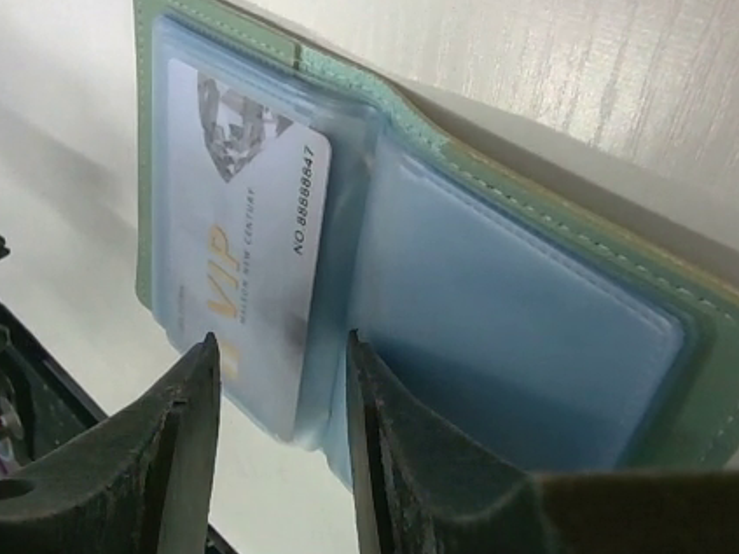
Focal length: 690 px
Input: lateral delta fingertips to the card holder near (x=579, y=348)
Output: right by 4.7 centimetres
Input: How far is the card holder near (x=579, y=348) from where the picture was taken?
Output: 10.5 centimetres
